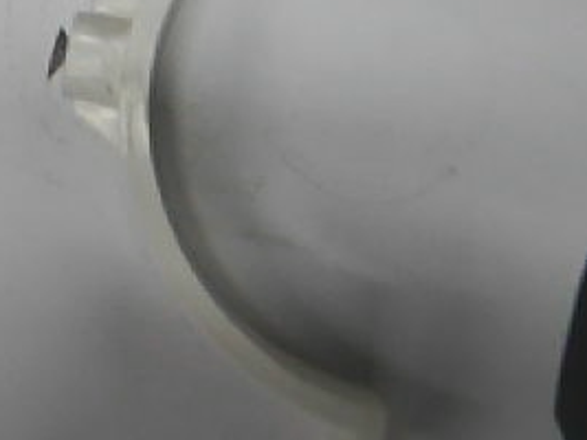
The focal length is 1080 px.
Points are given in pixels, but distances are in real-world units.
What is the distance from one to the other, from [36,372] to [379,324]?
0.235 ft

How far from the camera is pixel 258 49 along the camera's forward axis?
0.224m

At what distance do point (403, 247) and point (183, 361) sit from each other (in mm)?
51

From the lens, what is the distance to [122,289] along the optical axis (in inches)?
8.83

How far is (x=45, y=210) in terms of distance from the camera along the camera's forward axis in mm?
222

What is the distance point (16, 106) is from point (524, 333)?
0.377 ft

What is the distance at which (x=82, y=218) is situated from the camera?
0.223 meters

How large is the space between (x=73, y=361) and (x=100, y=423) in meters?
0.014

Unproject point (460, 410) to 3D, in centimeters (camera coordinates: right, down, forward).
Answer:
(3.4, 3.8, 23.0)

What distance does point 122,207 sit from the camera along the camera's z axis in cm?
22.3

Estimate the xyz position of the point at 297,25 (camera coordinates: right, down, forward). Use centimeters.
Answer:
(0.1, -4.1, 22.4)

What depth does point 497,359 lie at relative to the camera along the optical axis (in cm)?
23.0

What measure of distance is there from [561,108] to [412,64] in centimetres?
3.2

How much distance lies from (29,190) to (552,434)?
0.118m

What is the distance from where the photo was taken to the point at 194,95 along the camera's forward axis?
223 mm

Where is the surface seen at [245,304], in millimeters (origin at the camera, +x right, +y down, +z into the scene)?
(-10, 17, 227)

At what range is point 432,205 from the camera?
22.8 cm

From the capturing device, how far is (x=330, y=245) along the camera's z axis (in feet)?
0.744
